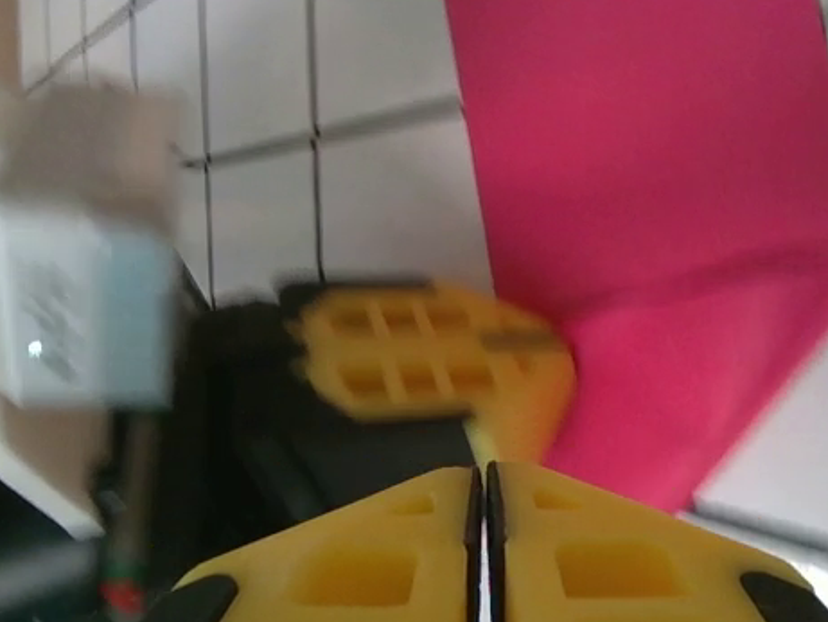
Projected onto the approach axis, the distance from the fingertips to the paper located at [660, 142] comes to 3.3in.
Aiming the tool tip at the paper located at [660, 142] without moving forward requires 1.6in to the right and 0.8in up.
